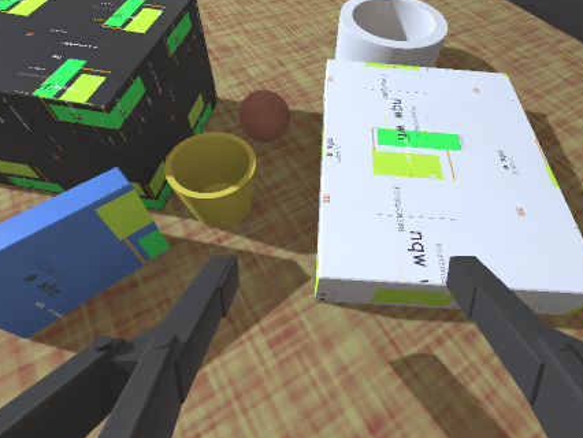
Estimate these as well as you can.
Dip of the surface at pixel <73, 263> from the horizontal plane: 90°
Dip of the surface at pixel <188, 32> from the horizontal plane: 90°
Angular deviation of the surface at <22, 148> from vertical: 0°
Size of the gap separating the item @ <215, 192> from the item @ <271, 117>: 3.1 centimetres
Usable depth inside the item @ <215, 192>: 3.9 centimetres
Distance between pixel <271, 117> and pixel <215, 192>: 6.8 centimetres
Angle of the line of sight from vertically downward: 33°
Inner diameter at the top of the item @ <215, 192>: 4.6 centimetres
